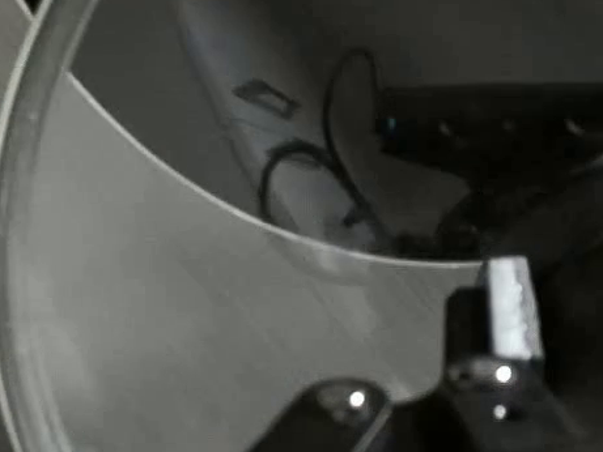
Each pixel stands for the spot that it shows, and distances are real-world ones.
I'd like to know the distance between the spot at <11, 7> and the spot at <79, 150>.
~6.8 inches
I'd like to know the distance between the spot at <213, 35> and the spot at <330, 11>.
~1.0 inches
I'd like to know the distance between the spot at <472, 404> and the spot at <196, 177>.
~4.5 inches
